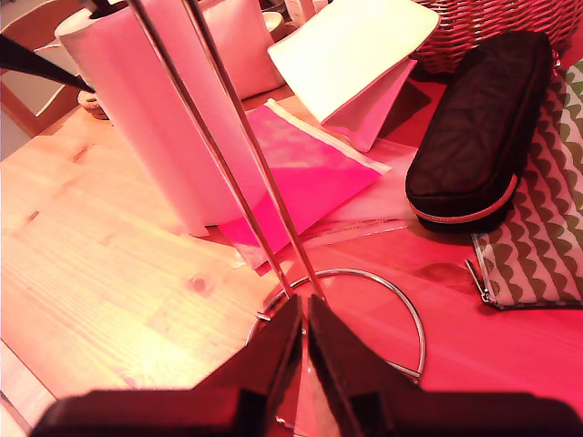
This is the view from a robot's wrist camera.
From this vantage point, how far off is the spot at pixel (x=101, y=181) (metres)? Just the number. 0.578
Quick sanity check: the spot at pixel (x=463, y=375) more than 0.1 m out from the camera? yep
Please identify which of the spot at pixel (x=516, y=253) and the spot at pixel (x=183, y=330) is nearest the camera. spot at pixel (x=516, y=253)
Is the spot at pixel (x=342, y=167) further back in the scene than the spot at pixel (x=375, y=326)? yep
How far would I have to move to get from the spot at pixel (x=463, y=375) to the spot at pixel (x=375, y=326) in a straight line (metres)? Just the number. 0.067
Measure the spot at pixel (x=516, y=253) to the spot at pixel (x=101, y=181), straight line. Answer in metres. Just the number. 0.520
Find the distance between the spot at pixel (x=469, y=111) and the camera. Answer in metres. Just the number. 0.354
